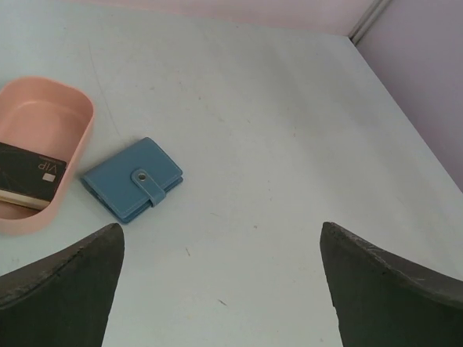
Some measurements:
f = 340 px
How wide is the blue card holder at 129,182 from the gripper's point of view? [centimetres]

10.4 cm

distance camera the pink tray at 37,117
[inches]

16.2 in

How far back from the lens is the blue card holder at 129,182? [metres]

0.397 m

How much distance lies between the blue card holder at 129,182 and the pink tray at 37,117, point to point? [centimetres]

14.4 cm

